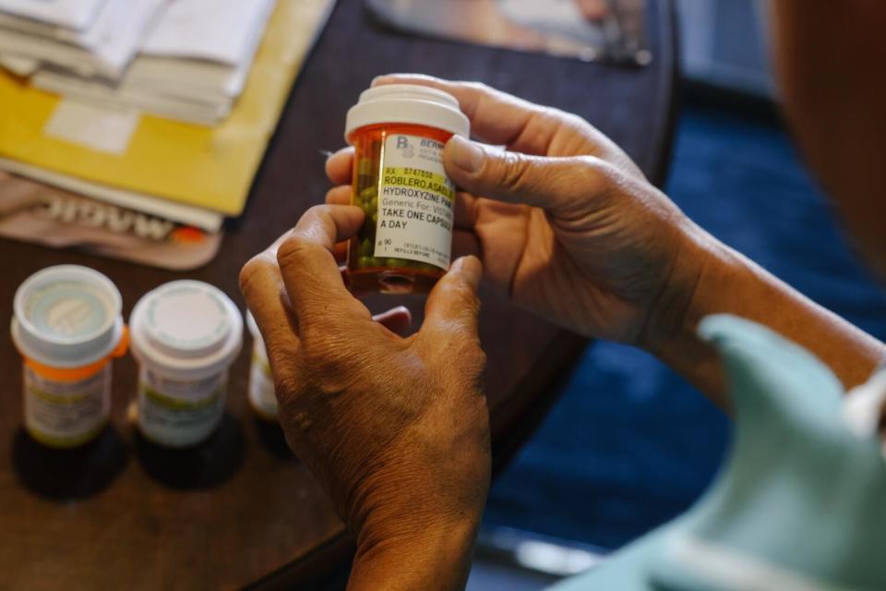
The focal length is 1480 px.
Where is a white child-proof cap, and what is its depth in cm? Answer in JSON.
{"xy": [407, 109], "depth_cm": 48.9}
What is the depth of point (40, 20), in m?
0.601
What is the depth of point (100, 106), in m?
0.616
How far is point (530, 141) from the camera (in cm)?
57.2
